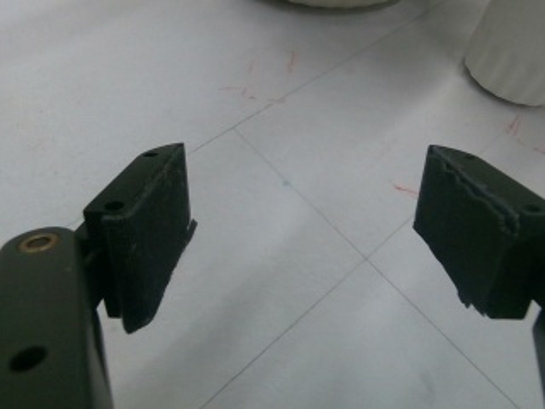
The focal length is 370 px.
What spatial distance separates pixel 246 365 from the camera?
13.4cm

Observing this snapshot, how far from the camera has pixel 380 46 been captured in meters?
0.23

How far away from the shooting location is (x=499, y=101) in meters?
0.21

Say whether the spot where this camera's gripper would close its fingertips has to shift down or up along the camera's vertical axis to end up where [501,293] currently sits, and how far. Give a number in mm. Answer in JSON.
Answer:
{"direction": "down", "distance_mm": 24}

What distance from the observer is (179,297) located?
5.76 inches

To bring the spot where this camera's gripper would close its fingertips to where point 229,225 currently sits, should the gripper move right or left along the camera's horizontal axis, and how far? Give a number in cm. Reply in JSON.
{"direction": "left", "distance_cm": 2.6}

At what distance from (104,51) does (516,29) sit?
0.22 meters

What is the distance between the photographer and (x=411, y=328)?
14.3cm

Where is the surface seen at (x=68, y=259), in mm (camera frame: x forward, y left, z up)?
(71, 39, -11)

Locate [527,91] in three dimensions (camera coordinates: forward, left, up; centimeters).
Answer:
(19.1, -13.5, 6.0)

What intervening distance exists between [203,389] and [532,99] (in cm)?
21.5

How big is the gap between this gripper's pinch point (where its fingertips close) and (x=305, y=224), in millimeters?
59

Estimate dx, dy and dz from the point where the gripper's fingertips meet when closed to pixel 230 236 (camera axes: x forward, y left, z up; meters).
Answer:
(0.053, 0.025, -0.018)

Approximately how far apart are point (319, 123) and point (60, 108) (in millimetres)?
135

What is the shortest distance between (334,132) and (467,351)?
0.381 feet

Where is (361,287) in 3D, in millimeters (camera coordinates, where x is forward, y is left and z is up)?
(151, -37, -34)

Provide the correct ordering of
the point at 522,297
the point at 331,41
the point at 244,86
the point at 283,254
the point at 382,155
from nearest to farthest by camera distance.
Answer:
1. the point at 522,297
2. the point at 283,254
3. the point at 382,155
4. the point at 244,86
5. the point at 331,41

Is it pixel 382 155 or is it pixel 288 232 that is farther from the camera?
pixel 382 155

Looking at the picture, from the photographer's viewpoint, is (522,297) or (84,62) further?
(84,62)

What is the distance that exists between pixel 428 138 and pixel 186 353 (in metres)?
0.15

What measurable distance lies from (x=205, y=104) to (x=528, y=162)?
0.17 m

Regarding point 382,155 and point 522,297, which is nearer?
point 522,297

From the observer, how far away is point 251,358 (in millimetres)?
136

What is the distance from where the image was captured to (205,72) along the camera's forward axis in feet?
0.69

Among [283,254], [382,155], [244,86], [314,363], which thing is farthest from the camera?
[244,86]

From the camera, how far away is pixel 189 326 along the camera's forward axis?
141 millimetres

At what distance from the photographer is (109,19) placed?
231 mm
